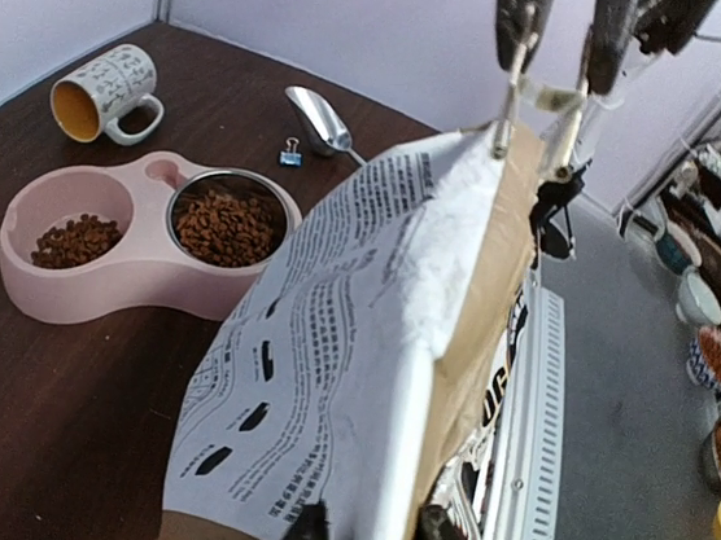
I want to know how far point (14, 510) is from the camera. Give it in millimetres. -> 214 millimetres
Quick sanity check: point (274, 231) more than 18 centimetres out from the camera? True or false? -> True
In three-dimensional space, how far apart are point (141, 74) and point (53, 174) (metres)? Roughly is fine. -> 0.19 metres
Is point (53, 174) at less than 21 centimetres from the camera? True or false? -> False
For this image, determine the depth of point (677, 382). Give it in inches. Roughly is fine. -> 21 inches
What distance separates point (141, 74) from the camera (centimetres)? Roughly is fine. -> 47 centimetres
